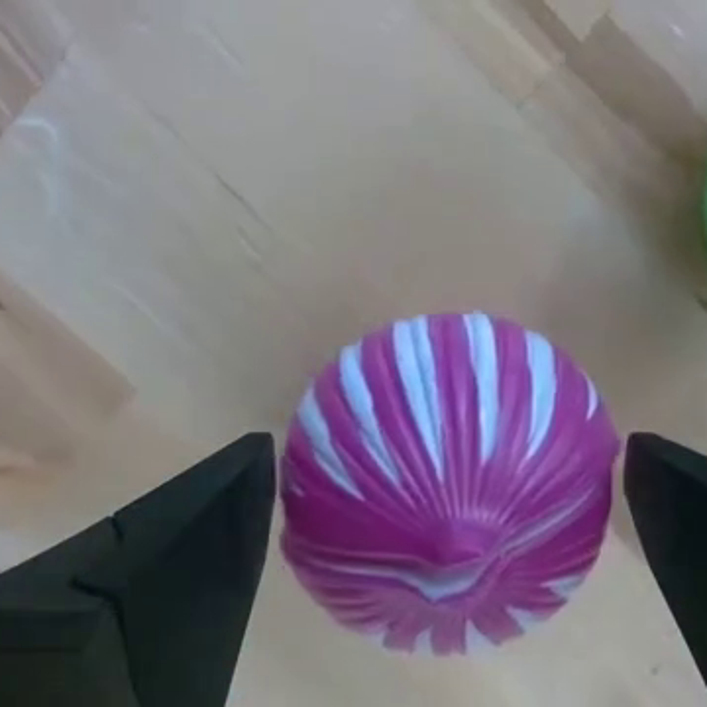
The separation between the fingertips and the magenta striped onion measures 0.8 inches.
